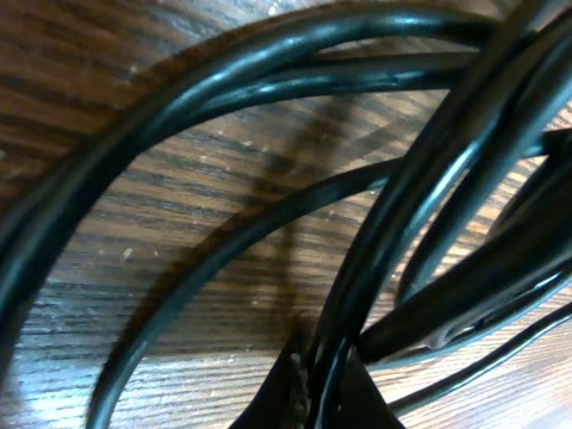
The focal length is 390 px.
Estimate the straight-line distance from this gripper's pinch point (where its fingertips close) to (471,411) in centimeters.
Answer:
15.3

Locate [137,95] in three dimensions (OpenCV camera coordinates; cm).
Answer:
(-1.9, -1.5, 5.2)

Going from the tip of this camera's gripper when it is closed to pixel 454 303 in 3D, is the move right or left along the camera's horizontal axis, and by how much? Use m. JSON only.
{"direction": "right", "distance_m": 0.022}

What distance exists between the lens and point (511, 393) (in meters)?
0.212

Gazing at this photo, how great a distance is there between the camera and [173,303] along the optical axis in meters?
0.072

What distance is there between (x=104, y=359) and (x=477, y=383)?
0.168 meters

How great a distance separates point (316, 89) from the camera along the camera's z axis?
0.060 metres

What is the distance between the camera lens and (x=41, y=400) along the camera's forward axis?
0.074 metres

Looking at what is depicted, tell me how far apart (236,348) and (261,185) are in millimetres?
42

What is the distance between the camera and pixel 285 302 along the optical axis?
86mm

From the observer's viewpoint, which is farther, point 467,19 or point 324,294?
point 324,294

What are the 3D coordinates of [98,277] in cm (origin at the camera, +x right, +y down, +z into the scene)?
(-3.0, 1.0, 6.5)

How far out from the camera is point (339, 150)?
69 mm

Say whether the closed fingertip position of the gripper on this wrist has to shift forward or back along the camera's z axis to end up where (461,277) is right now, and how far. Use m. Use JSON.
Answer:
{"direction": "back", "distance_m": 0.028}

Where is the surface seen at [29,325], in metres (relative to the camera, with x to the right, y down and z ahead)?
(-0.040, 0.018, 0.065)

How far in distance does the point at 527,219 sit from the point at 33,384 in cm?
8.9

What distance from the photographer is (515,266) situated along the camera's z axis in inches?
2.40

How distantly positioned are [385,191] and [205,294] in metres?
0.039

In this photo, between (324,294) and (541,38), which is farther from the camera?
(324,294)

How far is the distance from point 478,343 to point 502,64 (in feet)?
0.394

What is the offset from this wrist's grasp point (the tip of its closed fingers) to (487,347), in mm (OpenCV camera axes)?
(74, 21, 57)

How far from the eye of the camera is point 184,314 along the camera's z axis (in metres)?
0.076

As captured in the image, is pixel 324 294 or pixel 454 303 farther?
pixel 324 294

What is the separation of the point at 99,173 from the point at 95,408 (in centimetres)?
5.2

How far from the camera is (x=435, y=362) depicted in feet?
0.452
